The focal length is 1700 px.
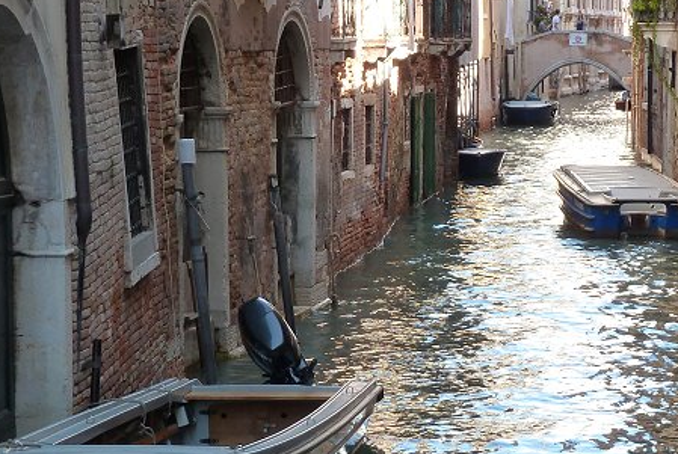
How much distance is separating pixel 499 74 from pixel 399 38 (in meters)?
25.5

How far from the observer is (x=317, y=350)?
14.1 m

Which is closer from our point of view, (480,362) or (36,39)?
(36,39)

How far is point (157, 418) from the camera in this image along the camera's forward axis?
9.39 metres

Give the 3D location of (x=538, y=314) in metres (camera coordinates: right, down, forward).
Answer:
(1.86, 0.82, 15.79)

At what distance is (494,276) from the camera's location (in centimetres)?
1827

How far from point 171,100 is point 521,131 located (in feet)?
108

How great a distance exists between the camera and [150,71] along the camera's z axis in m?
11.2

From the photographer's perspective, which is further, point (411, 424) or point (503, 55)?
point (503, 55)

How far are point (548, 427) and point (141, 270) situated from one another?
2.92m

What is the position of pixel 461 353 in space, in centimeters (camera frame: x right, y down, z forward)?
(100, 104, 1388)

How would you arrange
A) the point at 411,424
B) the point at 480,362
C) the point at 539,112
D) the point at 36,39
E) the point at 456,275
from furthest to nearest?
1. the point at 539,112
2. the point at 456,275
3. the point at 480,362
4. the point at 411,424
5. the point at 36,39

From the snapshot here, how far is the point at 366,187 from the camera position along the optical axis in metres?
20.2

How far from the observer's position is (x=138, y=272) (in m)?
10.7

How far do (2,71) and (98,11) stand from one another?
1155 mm

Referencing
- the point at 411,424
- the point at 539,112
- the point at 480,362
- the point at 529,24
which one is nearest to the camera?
the point at 411,424

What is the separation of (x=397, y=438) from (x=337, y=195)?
7249mm

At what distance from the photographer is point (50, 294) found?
9.14 m

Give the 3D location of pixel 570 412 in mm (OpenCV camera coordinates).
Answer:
(1616, 1300, 11803)

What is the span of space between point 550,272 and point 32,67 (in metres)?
10.4

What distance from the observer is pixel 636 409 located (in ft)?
39.0

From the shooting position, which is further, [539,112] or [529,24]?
[529,24]

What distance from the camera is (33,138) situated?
9062 mm
